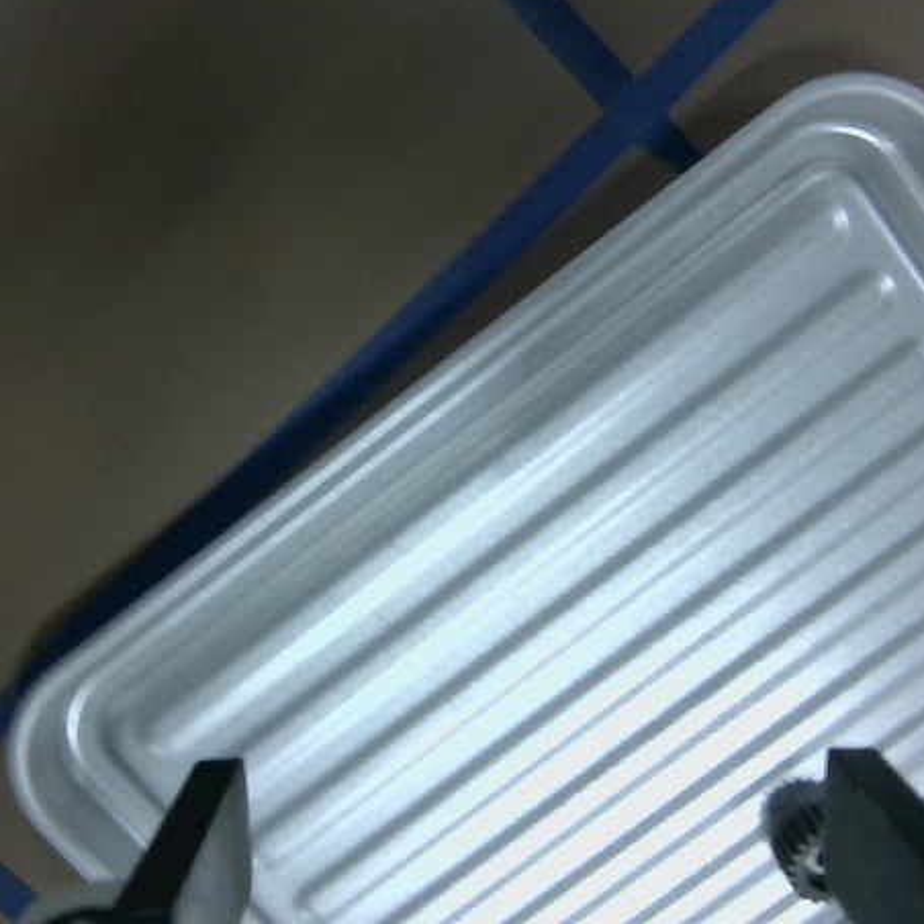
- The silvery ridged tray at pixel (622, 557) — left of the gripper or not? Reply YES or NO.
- NO
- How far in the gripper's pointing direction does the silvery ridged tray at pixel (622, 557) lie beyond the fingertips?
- About 72 mm
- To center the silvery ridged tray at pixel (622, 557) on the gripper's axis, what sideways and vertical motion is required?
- Right 27 mm / up 20 mm
